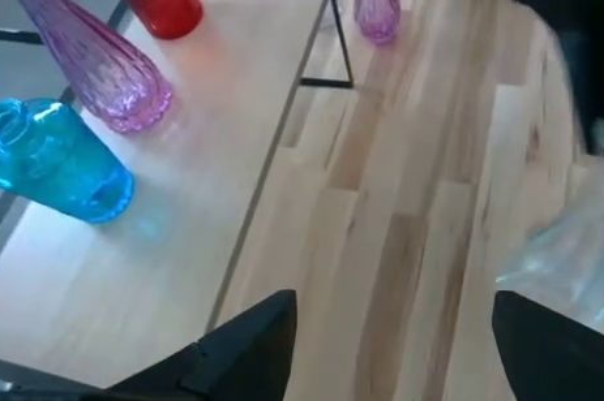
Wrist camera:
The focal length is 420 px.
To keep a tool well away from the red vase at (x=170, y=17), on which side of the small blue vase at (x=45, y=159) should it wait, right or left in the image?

left

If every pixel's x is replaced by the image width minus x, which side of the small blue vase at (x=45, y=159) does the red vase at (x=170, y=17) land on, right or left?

left

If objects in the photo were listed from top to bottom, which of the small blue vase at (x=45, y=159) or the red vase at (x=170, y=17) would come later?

the small blue vase

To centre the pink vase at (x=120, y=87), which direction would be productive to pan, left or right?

left

